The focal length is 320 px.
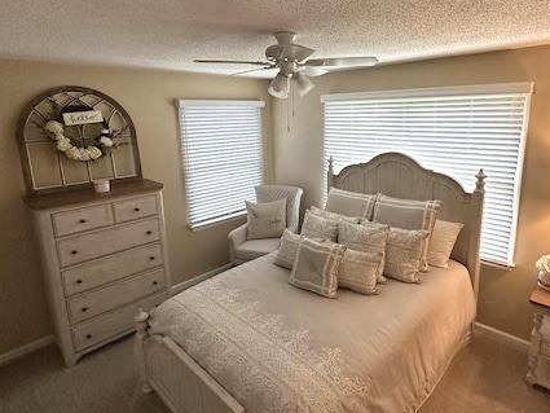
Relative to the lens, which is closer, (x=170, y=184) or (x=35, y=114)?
(x=35, y=114)

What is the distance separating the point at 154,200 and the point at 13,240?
3.45 feet

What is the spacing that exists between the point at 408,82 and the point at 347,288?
6.38 ft

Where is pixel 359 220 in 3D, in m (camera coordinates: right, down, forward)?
(0.72, 0.11, 2.65)

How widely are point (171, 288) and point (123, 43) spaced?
2260 mm

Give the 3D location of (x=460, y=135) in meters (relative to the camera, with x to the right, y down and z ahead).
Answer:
(1.59, -0.61, 2.56)

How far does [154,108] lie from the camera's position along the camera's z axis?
333cm

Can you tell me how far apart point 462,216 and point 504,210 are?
0.32 meters

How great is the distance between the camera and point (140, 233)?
9.83ft

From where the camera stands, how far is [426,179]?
2.70m

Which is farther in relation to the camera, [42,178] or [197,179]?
[197,179]

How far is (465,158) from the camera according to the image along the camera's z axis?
2.57 meters

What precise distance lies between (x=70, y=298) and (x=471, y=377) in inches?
120

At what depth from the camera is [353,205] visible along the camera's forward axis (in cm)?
288

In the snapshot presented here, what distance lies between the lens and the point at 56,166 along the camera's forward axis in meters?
2.92

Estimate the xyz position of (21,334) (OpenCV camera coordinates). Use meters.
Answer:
(-2.05, 1.02, 3.01)

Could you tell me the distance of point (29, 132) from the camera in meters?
2.75

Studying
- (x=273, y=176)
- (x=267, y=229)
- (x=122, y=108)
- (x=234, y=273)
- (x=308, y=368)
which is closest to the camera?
(x=308, y=368)

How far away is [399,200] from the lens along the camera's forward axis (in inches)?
106

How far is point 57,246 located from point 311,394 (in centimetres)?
213

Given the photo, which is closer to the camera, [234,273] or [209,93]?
[234,273]

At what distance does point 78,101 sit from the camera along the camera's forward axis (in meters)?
2.92

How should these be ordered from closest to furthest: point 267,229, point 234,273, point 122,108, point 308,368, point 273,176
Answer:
1. point 308,368
2. point 234,273
3. point 122,108
4. point 267,229
5. point 273,176
